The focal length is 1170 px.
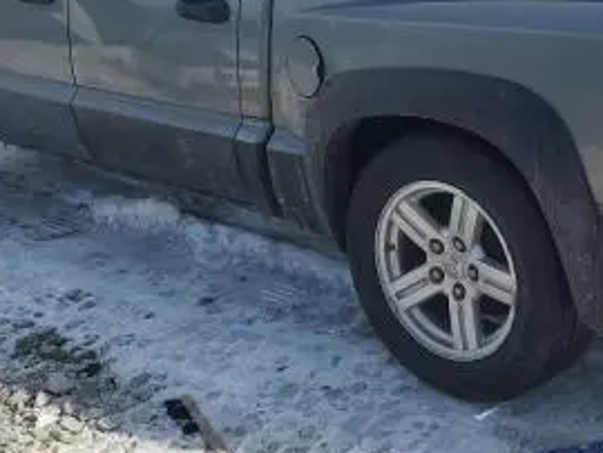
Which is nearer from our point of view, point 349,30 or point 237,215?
point 349,30

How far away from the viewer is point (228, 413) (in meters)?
3.69

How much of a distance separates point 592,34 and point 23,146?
3.13 metres

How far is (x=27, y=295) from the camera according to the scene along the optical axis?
473 centimetres

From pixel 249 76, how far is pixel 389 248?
75cm

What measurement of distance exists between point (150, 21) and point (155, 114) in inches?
13.7

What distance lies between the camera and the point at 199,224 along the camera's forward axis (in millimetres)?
5194

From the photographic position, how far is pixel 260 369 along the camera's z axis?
393 centimetres

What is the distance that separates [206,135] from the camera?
412 centimetres

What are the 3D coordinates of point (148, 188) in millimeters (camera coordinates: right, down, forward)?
(-729, -188, 5773)

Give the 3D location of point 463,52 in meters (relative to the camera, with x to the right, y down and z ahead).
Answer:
(0.43, -0.47, 3.11)

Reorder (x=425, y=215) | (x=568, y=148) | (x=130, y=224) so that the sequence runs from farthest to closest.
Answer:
(x=130, y=224), (x=425, y=215), (x=568, y=148)

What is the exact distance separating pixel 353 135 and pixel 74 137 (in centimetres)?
164

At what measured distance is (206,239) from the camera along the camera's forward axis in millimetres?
5033

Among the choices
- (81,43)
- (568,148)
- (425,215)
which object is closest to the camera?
(568,148)

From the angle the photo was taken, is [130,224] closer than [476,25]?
No

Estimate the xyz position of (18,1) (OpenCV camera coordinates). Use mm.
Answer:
(-1140, -918, 4859)

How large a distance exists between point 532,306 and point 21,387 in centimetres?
175

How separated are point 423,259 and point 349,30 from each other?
0.75 metres

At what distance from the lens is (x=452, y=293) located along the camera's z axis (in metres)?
3.50

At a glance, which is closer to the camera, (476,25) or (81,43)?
(476,25)

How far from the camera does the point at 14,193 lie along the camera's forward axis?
19.8ft

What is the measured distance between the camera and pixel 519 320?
3.30 m
